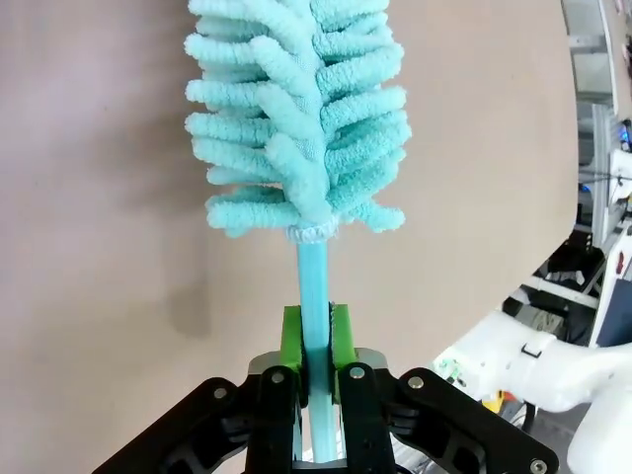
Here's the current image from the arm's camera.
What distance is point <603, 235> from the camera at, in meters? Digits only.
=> 1.18
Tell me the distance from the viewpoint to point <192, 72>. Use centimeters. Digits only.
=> 17
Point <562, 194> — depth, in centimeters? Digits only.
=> 45
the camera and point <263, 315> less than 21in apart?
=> yes
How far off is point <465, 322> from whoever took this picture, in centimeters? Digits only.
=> 36
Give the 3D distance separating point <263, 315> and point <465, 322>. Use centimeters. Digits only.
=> 24
